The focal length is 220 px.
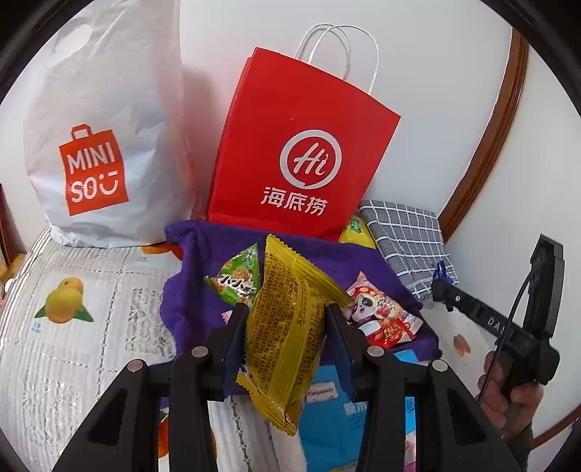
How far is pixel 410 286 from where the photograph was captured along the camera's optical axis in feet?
1.161

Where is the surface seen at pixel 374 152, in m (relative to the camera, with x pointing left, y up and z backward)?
(-0.129, 0.146, -0.284)

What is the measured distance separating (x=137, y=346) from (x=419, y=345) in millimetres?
326

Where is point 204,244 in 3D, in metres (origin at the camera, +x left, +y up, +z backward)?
(0.106, 0.011, -0.275)

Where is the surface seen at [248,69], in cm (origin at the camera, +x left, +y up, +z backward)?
(4.1, 19.3, -17.5)

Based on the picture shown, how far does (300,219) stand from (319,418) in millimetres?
265

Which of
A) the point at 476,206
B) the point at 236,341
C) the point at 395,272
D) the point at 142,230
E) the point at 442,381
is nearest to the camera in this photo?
the point at 442,381

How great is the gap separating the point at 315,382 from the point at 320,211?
0.245 m

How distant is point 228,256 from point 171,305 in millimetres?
130

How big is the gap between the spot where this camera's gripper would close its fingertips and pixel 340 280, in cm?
22.6

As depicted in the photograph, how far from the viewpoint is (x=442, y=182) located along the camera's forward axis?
512 millimetres

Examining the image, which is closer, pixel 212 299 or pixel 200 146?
pixel 212 299

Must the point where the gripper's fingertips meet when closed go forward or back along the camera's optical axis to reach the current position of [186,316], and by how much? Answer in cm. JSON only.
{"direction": "forward", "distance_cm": 4.3}

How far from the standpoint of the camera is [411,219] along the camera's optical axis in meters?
0.496

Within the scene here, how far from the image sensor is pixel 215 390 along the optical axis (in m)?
0.059

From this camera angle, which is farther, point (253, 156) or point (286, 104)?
point (253, 156)

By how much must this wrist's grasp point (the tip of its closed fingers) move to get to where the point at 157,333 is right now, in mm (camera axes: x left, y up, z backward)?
(125, -43, -49)

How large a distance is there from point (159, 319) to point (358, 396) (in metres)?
0.202

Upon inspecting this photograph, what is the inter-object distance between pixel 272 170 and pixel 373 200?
276 millimetres

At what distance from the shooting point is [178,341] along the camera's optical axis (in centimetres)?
15.3

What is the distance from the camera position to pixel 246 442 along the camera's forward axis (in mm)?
132

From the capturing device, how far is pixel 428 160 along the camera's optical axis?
449mm

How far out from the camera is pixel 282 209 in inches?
12.29

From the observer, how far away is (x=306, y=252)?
0.351 m

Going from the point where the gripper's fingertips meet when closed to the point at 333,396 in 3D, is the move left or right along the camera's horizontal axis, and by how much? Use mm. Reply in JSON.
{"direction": "right", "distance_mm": 34}

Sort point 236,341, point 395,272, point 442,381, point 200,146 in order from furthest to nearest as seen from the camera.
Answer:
point 395,272, point 200,146, point 236,341, point 442,381
